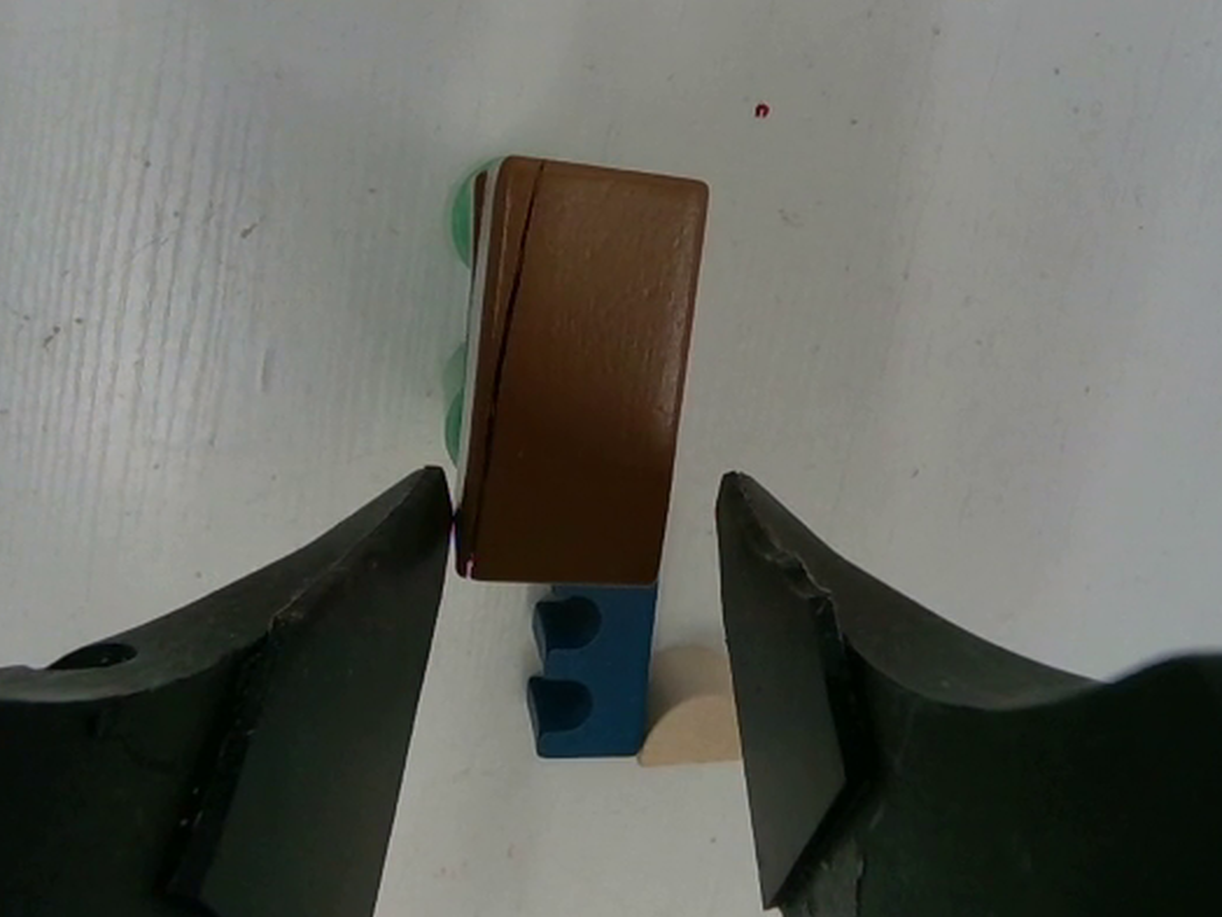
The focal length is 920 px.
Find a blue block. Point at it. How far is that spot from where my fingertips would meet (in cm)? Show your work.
Where the fingertips would meet: pixel (582, 491), depth ≈ 14.9 cm
Blue block: pixel (586, 701), depth ≈ 25.6 cm
Forward = object depth − fingertip depth = 25.6 − 14.9 = 10.7 cm
Right of the fingertips ≈ -0.3 cm
Down from the fingertips ≈ 7.1 cm
Distance = √(forward² + right² + down²) = √(10.7² + (-0.3)² + 7.1²) = 12.8 cm
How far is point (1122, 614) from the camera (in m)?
0.323
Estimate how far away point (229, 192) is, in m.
0.238
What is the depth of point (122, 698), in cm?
5.6
